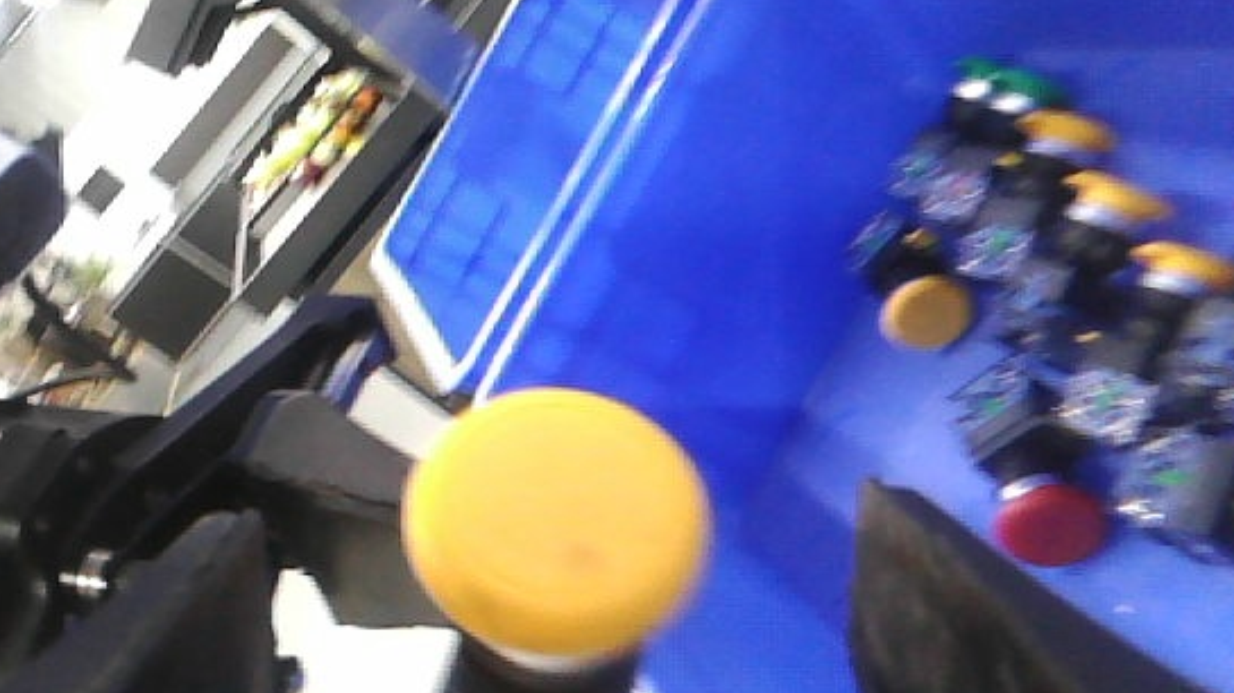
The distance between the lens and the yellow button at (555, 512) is 145 mm.
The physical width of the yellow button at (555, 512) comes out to 40 mm.
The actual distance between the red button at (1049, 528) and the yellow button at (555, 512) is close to 319 mm.
